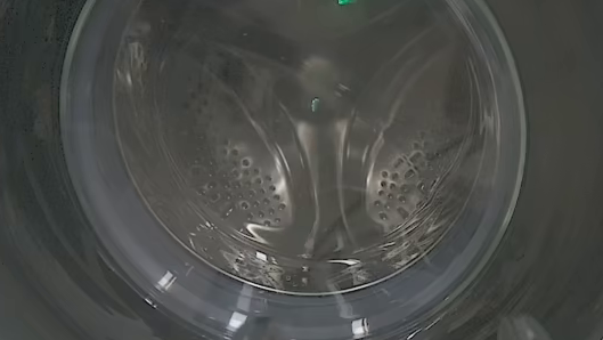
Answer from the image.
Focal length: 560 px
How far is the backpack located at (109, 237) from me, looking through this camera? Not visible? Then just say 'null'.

null

